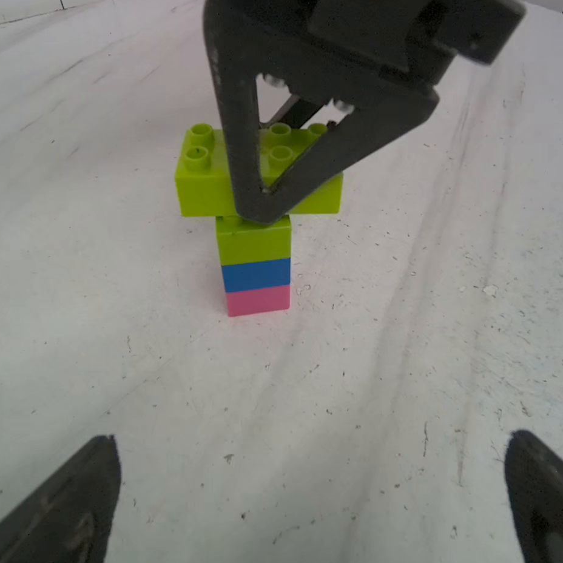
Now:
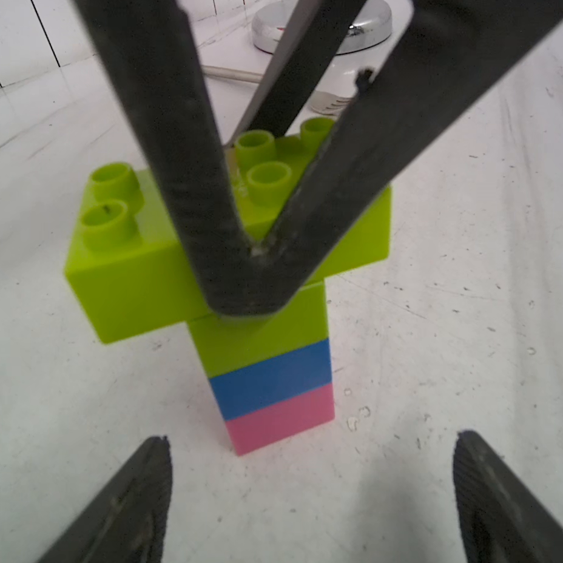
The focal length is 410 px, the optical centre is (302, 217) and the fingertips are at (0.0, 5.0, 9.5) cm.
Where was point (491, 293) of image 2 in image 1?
[402, 238]
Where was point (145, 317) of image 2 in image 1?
[203, 206]
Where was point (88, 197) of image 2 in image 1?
[188, 142]
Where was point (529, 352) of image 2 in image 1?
[412, 273]
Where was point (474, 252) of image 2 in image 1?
[401, 211]
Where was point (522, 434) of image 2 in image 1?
[391, 311]
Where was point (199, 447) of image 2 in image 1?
[205, 306]
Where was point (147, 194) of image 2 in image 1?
[218, 145]
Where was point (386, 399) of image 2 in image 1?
[321, 283]
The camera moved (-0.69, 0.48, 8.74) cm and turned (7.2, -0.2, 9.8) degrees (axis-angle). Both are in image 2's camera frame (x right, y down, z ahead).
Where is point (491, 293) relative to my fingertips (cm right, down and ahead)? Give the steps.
In image 1: (402, 238)
Lens distortion: small
Without the rotation = (402, 238) rotated by (-7.2, 0.2, -9.8) degrees = (411, 272)
Parallax in x = 411 - 491 = -80 px
Pixels from centre = 411 - 302 = 109 px
Depth = (focal length × move right - pixels from centre × move ahead) / parallax = (410 × (-0.69) - 109 × 8.74) / (-80) = (-282.9 - 952.66) / (-80) = -1235.56 / (-80) = 15.4 cm
Right of the camera ≈ 7.1 cm
Down from the camera ≈ 2.7 cm
Offset = (right, down, depth) - fingertips = (7.1, 2.7, 15.4) - (0.0, 5.0, 9.5) = (7.1, -2.3, 5.9) cm
Between the fingers? no
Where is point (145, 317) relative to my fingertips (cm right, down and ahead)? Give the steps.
In image 1: (203, 206)
Lens distortion: small
Without the rotation = (203, 206) rotated by (-7.2, 0.2, -9.8) degrees = (208, 274)
Parallax in x = 208 - 145 = 63 px
Pixels from centre = 208 - 302 = -94 px
Depth = (focal length × move right - pixels from centre × move ahead) / parallax = (410 × (-0.69) - (-94) × 8.74) / 63 = (-282.9 - (-821.56)) / 63 = 538.66 / 63 = 8.6 cm
Right of the camera = (x - centre x) × depth / focal length = (145 - 302) × 8.6 / 410 = -3.3 cm
Down from the camera = (y - centre y) × depth / focal length = (317 - 217) × 8.6 / 410 = 2.1 cm
Offset = (right, down, depth) - fingertips = (-3.3, 2.1, 8.6) - (0.0, 5.0, 9.5) = (-3.3, -2.9, -0.9) cm
Between the fingers? no
